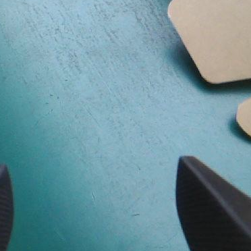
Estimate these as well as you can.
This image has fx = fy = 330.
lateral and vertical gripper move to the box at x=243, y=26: right by 16.8 cm; up by 1.4 cm
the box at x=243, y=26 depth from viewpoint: 36.6 cm
